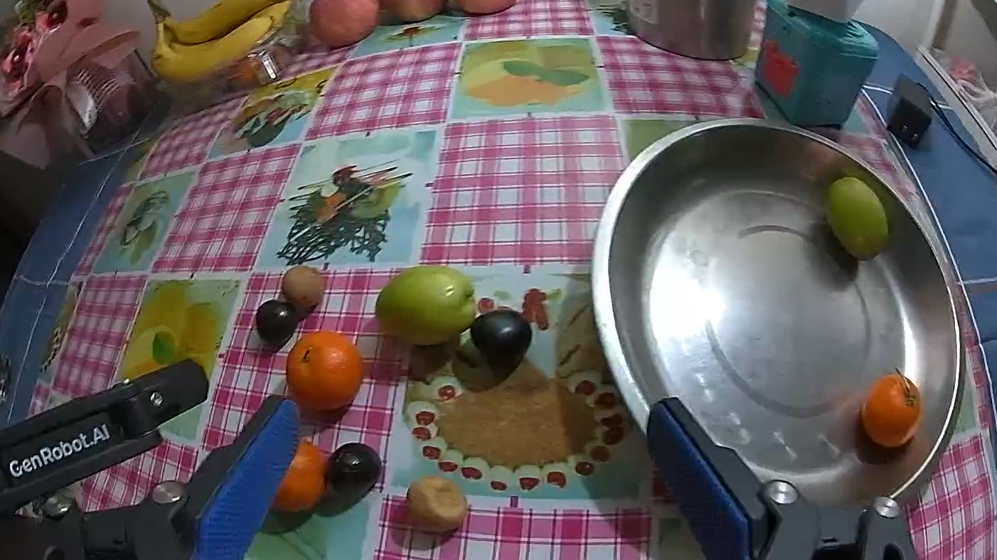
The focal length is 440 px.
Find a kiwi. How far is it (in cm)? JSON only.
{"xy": [301, 284], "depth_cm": 22.8}
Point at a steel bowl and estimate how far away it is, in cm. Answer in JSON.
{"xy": [619, 246], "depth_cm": 19.7}
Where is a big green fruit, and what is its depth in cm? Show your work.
Location: (427, 305)
Edges: (375, 306), (476, 306)
Size in pixels = 476 − 375 = 101 px
Physical size ≈ 4.8 cm
Distance = focal length × physical size ÷ size in pixels = 440 × 4.8 ÷ 101 = 20.9 cm
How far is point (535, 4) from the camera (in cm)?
38.9
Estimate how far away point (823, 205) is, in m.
0.21
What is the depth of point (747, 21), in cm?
26.9
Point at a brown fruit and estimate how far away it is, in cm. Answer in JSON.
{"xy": [435, 504], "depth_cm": 15.7}
